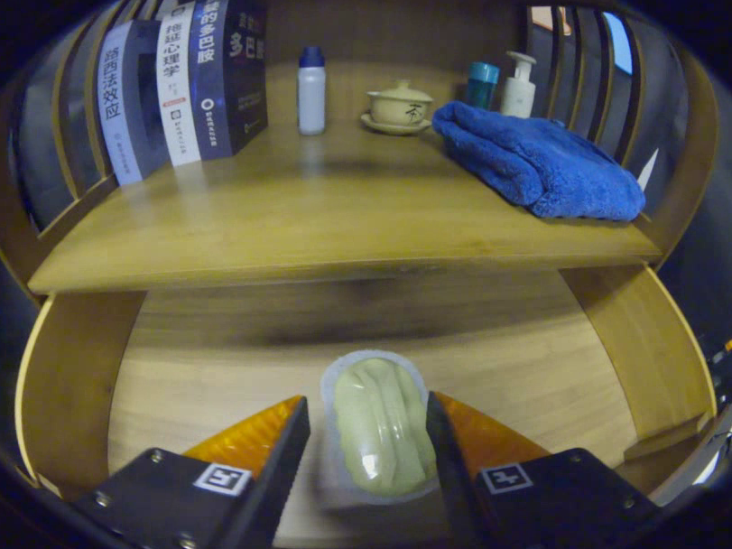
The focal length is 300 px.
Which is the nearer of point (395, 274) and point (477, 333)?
point (395, 274)

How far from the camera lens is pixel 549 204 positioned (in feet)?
0.562

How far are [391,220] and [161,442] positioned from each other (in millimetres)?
247

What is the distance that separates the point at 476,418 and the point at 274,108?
1.494ft

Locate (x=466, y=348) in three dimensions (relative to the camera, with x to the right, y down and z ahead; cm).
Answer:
(8.4, 7.1, 23.2)

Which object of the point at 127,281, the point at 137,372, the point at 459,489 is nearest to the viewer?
the point at 459,489

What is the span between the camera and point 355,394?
16.6 cm

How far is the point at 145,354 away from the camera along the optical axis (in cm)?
20.1

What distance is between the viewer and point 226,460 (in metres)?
0.072

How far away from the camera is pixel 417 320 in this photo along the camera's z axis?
25.2 cm

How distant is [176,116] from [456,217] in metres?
0.274

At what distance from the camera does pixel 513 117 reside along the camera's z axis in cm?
24.8

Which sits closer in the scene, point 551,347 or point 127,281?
point 127,281

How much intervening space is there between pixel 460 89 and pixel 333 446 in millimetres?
533

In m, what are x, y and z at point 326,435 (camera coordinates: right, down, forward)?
(-0.028, 0.125, 0.172)

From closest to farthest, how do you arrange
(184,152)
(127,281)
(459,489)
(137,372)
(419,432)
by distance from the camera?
(459,489), (127,281), (419,432), (137,372), (184,152)

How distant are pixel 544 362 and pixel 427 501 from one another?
0.171 meters

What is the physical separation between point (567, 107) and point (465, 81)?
0.164 metres

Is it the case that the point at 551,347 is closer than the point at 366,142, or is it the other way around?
the point at 551,347

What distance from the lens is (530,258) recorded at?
153 mm

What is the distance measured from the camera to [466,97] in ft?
1.059

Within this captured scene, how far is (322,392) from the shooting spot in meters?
0.192

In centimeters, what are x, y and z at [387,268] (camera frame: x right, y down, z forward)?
(1.0, -0.3, 14.3)
